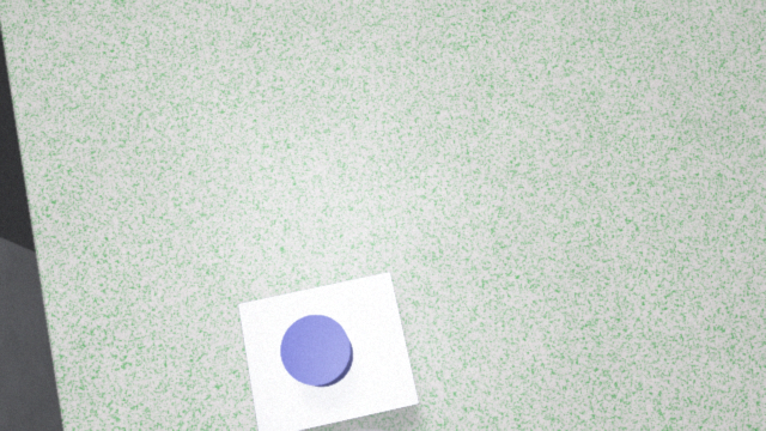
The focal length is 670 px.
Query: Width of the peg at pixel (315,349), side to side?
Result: 3.4 cm
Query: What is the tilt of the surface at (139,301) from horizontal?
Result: 0°
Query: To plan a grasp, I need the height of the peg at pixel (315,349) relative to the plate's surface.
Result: 4.4 cm
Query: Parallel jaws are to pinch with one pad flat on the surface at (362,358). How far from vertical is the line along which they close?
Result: 0°
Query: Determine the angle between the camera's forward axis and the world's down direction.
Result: 15°
